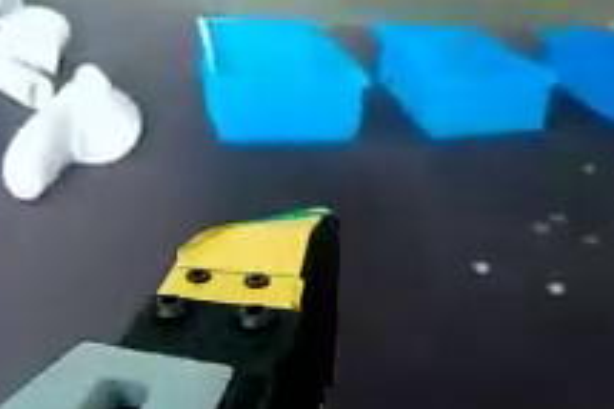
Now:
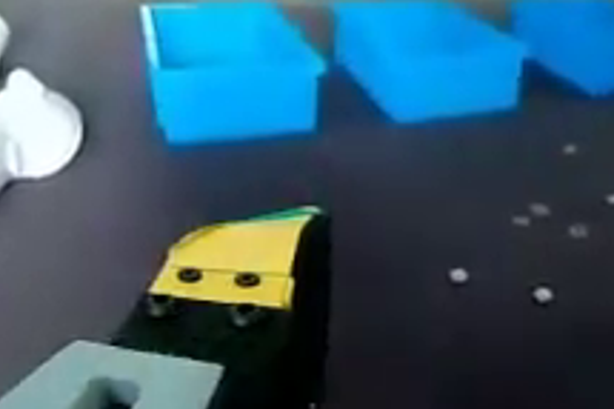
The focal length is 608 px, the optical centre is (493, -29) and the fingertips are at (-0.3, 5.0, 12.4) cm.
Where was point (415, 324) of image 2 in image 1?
[431, 326]
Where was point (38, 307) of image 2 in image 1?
[93, 281]
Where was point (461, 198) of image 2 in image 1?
[485, 208]
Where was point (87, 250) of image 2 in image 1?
[140, 233]
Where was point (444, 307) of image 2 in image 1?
[459, 310]
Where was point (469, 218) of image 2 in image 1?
[491, 226]
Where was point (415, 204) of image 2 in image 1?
[444, 212]
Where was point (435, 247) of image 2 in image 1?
[460, 248]
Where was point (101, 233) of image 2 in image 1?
[154, 218]
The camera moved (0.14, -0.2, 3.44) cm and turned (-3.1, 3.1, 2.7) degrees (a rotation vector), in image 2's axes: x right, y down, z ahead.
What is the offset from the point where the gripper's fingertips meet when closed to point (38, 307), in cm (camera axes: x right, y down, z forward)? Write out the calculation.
Match in image 1: (93, 281)
Lens distortion: too large to triangulate
Depth by eye ≈ 17.6 cm
Right of the camera ≈ -19.7 cm
Down from the camera ≈ 14.5 cm
From the fingertips = (right, down, depth) − fingertips = (-19.7, 14.5, 17.6) − (-0.3, 5.0, 12.4) = (-19.4, 9.5, 5.2) cm
If I closed now, would that point be between the fingertips? no
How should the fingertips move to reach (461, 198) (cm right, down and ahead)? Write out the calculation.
Match in image 1: (485, 208)
Lens distortion: too large to triangulate
Depth by eye ≈ 34.5 cm
Right of the camera ≈ -2.0 cm
Down from the camera ≈ 13.6 cm
From the fingertips = (right, down, depth) − fingertips = (-2.0, 13.6, 34.5) − (-0.3, 5.0, 12.4) = (-1.7, 8.6, 22.1) cm
If I closed now, would that point be between the fingertips? no
